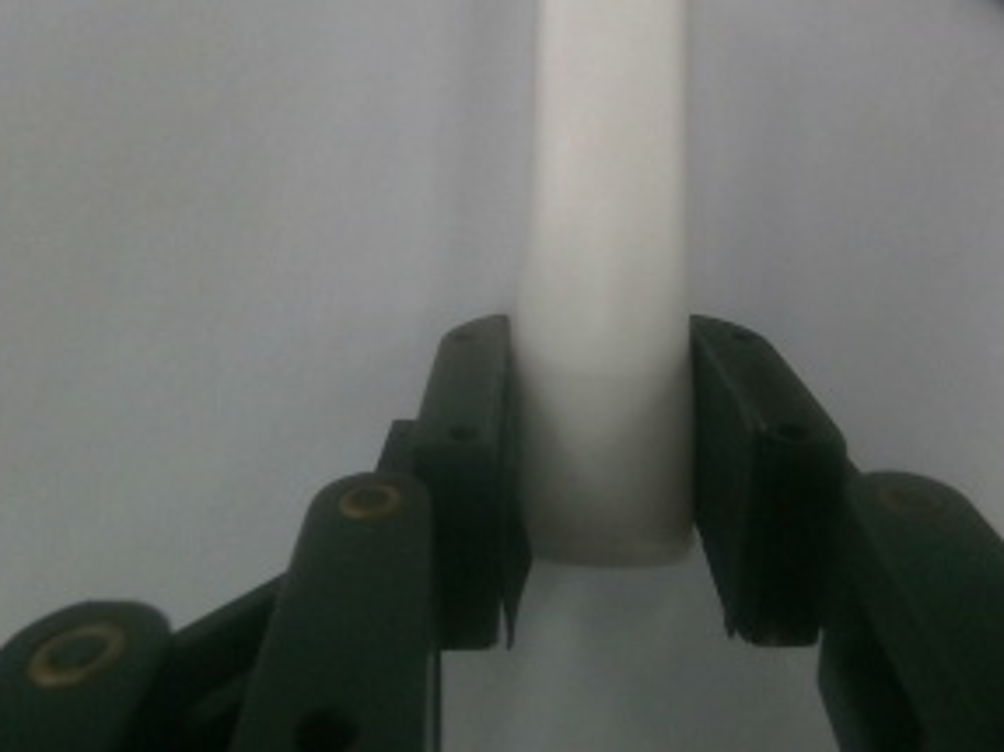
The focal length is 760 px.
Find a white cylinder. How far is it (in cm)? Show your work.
Pixel: (603, 306)
Opposite edges: (528, 240), (682, 238)
Span in pixels = √((682 − 528)² + (240 − 238)²) = 154 px
Physical span ≈ 1.6 cm
Distance from the camera = focal length × physical span ÷ span in pixels = 760 × 1.6 ÷ 154 = 7.9 cm
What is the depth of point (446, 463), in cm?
7.1
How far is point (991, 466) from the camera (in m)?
0.114
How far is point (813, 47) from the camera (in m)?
0.117
